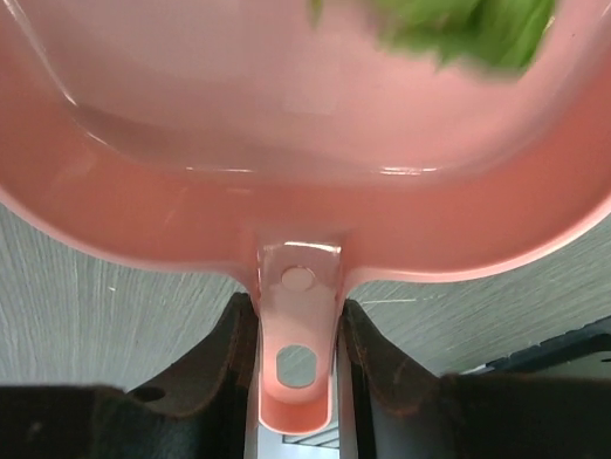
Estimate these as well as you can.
Q1. Which one's nearer, point (534,123) or point (39,377)?
A1. Point (534,123).

Q2. Given point (550,1) and point (377,88), return the one closer to the camera.
A2. Point (550,1).

Q3. Depth of point (595,280) from the viewer?
A3. 182 millimetres.

Q4. Which one's further back, point (385,266) or point (128,299)?
A4. Point (128,299).

